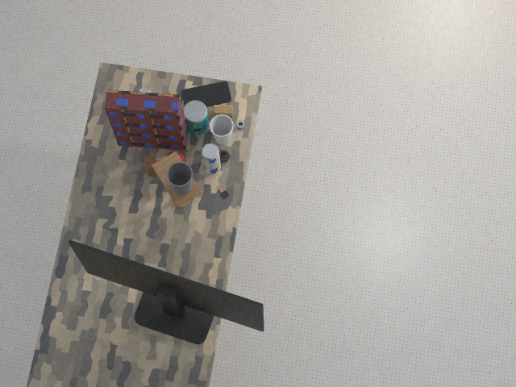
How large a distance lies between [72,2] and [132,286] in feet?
5.005

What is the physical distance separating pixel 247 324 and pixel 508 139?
1.450 meters

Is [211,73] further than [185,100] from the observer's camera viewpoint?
Yes

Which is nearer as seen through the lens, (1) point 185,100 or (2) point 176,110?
(2) point 176,110

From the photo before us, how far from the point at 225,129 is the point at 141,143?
0.853ft

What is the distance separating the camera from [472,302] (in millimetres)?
3883

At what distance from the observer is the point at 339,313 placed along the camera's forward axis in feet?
12.720

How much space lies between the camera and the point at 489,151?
13.314 ft

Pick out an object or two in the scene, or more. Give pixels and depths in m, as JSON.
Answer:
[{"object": "can", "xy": [210, 158], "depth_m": 3.263}, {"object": "cup", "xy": [222, 128], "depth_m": 3.421}]

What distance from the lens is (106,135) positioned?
343.3 cm

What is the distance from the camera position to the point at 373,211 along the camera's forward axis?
399.1 centimetres

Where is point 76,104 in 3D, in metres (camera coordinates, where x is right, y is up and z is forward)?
(-0.670, 0.330, 4.135)

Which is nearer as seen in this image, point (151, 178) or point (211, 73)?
point (151, 178)

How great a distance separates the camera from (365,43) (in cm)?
419.8

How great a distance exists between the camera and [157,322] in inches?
127.47

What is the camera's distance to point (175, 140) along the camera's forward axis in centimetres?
333.9

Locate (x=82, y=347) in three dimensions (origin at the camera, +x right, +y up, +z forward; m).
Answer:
(-0.507, -0.444, 3.228)

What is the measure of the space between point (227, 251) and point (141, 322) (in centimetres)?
33.0
